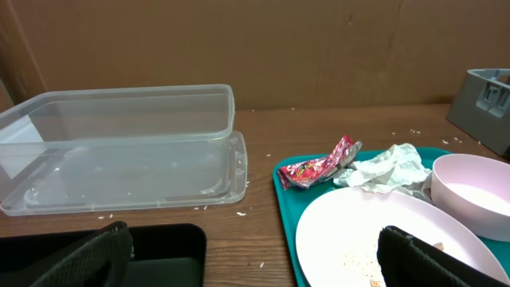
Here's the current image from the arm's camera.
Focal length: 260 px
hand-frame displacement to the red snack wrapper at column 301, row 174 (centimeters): right by 6.5 / down by 12.7 / forward by 23.8
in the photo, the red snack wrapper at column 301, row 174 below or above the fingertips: above
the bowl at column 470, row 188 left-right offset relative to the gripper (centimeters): right by 29.3
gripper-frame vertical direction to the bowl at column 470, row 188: down
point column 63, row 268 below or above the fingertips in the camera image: below
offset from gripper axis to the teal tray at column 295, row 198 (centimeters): right by 5.3 / down by 14.6
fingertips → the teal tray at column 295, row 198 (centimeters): 26.1
